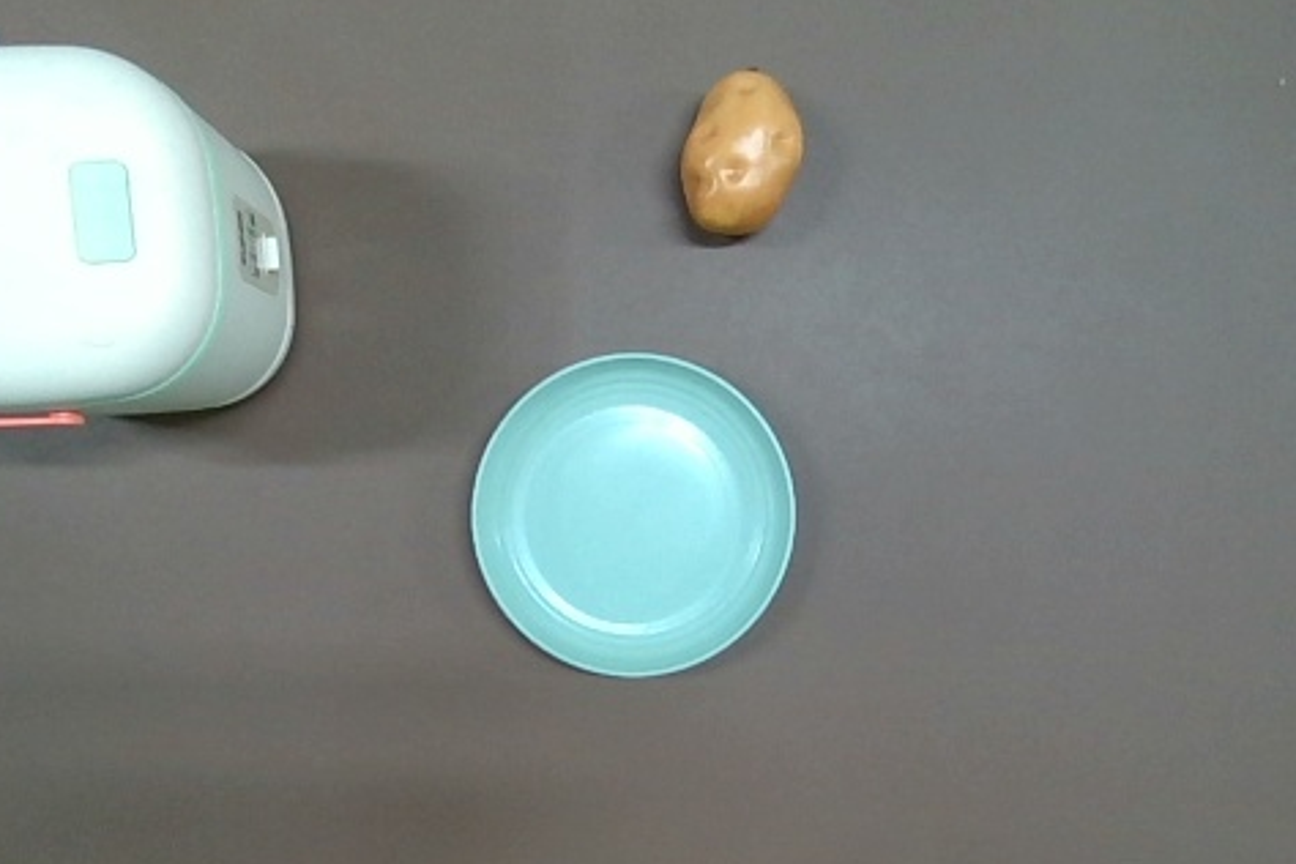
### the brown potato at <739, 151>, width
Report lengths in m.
Roughly 0.067 m

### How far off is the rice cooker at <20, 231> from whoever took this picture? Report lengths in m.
Roughly 0.473 m

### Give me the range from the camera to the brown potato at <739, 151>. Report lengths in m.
Roughly 0.589 m

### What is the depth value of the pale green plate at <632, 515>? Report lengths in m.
Roughly 0.661 m

